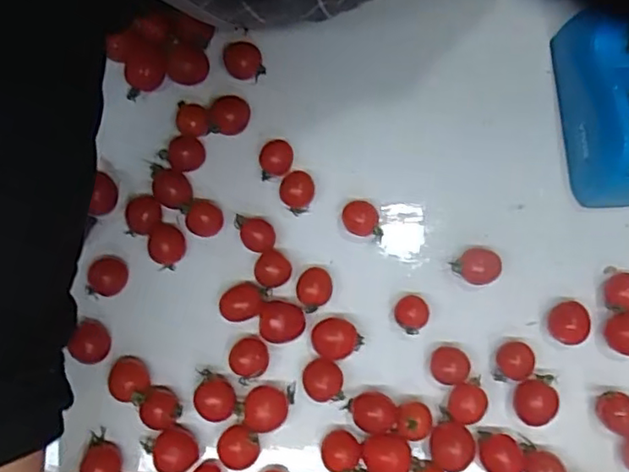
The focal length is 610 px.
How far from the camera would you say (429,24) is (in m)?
0.498

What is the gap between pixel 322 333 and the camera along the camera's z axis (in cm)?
42.8

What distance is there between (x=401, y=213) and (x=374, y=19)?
6.49 inches

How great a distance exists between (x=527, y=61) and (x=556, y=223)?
13.5 centimetres

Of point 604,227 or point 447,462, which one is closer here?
point 447,462

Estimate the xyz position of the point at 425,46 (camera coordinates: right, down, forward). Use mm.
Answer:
(91, -154, 494)

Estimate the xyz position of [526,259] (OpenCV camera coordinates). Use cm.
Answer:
(16.2, 1.8, 46.2)

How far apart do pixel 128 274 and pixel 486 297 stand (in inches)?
10.52

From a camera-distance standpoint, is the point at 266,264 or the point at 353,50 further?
the point at 353,50

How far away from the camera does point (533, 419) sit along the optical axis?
1.374 ft

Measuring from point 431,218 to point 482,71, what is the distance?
0.131 m

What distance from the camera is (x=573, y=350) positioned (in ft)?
1.453

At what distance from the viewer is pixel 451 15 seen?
499 mm

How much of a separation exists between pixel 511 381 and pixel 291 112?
0.861ft

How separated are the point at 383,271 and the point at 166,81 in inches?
8.89

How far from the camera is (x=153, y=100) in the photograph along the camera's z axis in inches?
18.58

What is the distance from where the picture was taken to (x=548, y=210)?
1.544 feet

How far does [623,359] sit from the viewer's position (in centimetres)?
43.7

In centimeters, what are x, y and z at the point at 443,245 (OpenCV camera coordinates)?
(9.8, 0.7, 46.2)

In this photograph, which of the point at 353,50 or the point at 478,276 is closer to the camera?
the point at 478,276

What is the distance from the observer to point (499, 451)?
411mm
